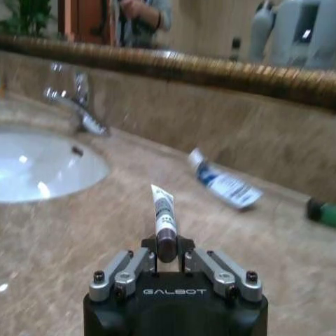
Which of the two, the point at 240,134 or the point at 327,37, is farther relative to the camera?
the point at 327,37

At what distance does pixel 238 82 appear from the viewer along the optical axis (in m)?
0.49

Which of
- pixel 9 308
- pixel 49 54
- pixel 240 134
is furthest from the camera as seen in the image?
pixel 49 54

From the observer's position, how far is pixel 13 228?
249 millimetres

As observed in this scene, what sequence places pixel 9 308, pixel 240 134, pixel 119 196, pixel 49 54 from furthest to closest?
pixel 49 54 → pixel 240 134 → pixel 119 196 → pixel 9 308

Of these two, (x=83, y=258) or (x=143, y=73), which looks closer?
(x=83, y=258)

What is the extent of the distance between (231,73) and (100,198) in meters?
0.33

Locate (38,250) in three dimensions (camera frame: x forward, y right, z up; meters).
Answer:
(0.227, -0.135, -0.064)

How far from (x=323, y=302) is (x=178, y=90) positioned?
42.8cm

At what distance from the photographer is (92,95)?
69.7cm

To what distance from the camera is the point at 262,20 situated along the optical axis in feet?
3.92

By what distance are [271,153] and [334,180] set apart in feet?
0.37

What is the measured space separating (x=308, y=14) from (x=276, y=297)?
3.795ft

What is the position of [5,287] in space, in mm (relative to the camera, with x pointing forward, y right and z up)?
(185, -139, -77)

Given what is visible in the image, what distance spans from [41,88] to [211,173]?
0.71m

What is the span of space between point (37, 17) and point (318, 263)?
4.259 ft

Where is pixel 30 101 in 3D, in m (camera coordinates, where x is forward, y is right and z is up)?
(0.853, -0.534, 0.195)

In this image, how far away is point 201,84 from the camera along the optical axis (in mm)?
535

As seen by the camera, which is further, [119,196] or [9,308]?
[119,196]

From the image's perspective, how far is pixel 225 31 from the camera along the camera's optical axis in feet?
8.45

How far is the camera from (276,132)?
472 millimetres

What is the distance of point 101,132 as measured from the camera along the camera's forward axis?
1.994ft

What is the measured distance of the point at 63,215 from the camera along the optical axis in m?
0.29
